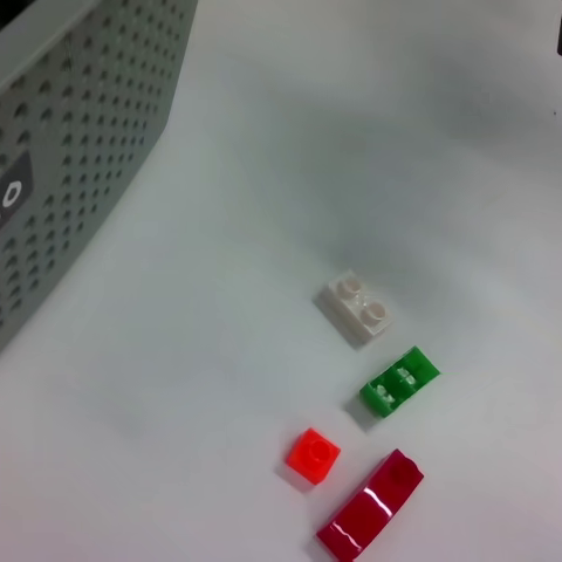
Q: Assuming grippers parked at each side edge of the image and the closer one picks things up, will the left gripper pick up the green block located at (412,371)?
Options: yes | no
A: no
Q: Drag the green block located at (412,371) horizontally toward the nearest side edge of the frame. Which of its sides is at the back, right or left?
Options: right | left
A: left
